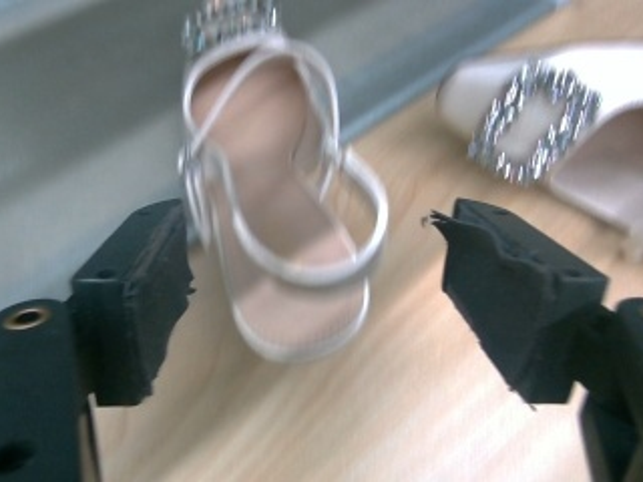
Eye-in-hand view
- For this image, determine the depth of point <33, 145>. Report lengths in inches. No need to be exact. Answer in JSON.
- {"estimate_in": 10}
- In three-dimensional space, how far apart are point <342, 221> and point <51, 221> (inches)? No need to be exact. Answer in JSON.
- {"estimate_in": 6}
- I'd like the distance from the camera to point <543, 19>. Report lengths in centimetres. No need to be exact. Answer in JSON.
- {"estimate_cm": 32}
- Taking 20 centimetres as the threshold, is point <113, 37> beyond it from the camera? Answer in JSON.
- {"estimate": true}
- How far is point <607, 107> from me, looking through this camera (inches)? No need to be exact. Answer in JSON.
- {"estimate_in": 8}
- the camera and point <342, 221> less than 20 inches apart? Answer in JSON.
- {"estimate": true}
